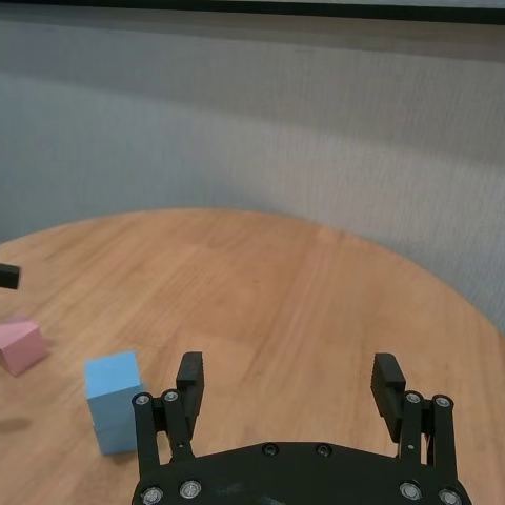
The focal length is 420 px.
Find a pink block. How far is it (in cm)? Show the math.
Position in the image: (14, 342)
Edge pixels: (5, 322), (28, 368)
Span in the image = √((28 - 5)² + (368 - 322)²) = 51 px
Physical span ≈ 4.0 cm
Depth = focal length · physical span / span in the image = 420 · 4.0 / 51 = 32.9 cm
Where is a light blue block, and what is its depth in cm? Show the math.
Position in the image: (112, 376)
Edge pixels: (106, 356), (122, 424)
Span in the image = √((122 - 106)² + (424 - 356)²) = 70 px
Physical span ≈ 4.3 cm
Depth = focal length · physical span / span in the image = 420 · 4.3 / 70 = 25.8 cm
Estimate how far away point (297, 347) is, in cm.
35.2
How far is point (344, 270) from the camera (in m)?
0.45
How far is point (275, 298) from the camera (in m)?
0.41
